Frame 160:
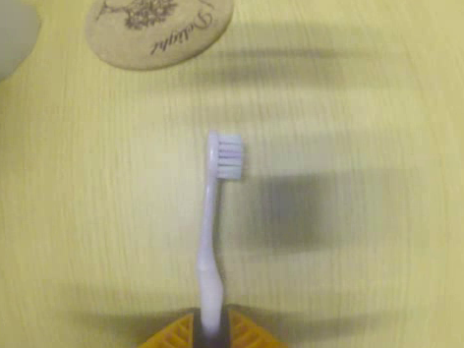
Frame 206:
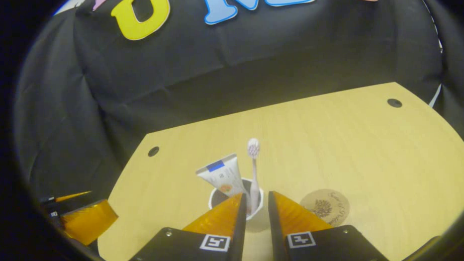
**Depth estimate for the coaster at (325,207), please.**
Approximately 8.6 in

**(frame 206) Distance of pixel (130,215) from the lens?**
Approximately 14.5 in

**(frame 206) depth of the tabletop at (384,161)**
Approximately 8.7 in

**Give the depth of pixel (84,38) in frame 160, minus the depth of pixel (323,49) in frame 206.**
-8.4 in

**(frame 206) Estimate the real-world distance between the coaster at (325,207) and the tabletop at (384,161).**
Approximately 6.7 in

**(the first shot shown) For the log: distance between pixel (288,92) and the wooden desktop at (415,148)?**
Approximately 3.4 in

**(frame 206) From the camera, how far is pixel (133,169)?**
Approximately 23.3 in

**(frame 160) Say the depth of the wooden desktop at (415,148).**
Approximately 6.9 in

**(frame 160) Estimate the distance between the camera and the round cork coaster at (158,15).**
Approximately 7.5 in

